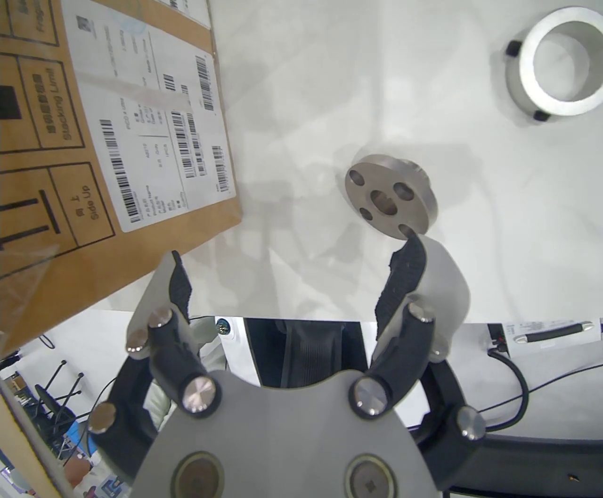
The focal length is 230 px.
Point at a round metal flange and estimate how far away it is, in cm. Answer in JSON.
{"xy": [388, 191], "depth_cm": 12.8}
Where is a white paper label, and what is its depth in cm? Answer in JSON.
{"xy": [147, 87], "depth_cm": 11.0}
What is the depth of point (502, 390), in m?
0.678
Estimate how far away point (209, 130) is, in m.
0.153
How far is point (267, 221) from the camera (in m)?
0.191
